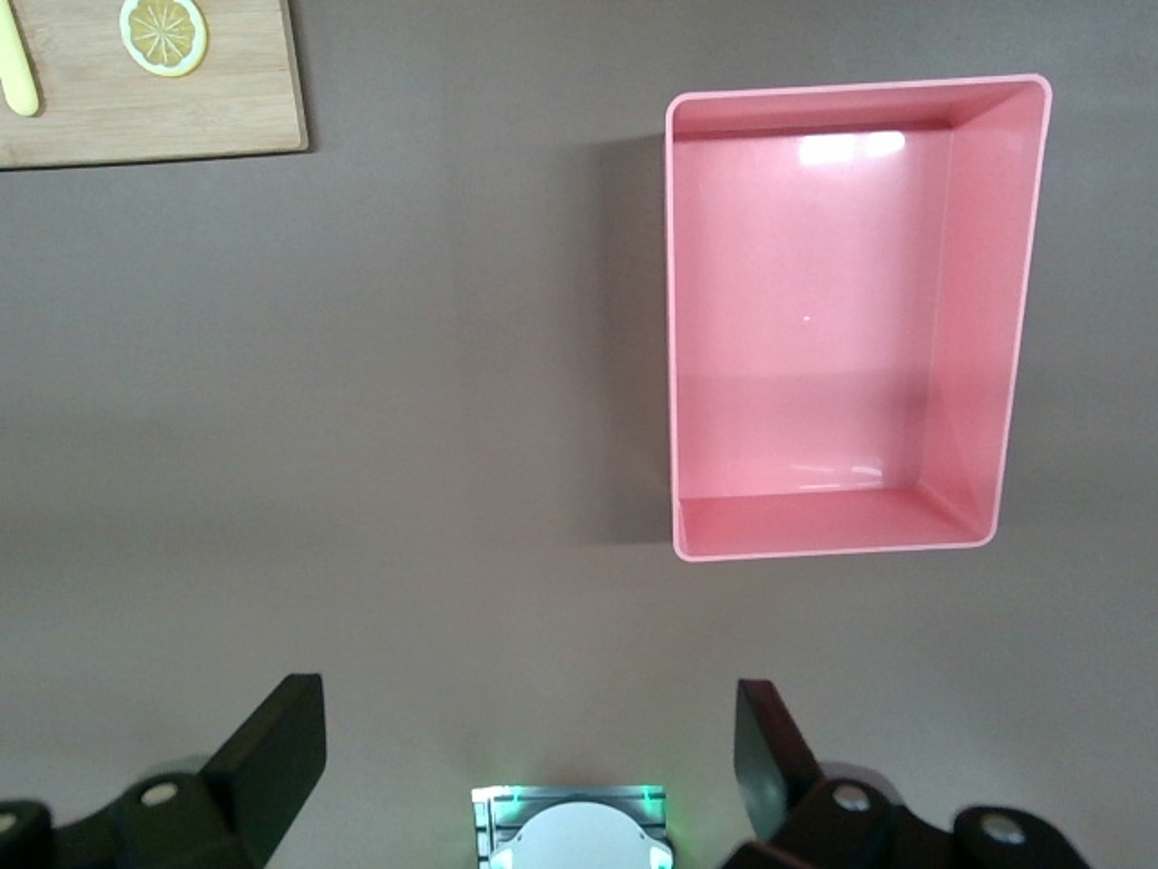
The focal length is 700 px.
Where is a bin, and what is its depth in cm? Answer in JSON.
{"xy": [853, 308], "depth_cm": 56.3}
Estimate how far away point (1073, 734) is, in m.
0.686
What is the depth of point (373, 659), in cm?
66.1
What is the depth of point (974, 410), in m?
0.524
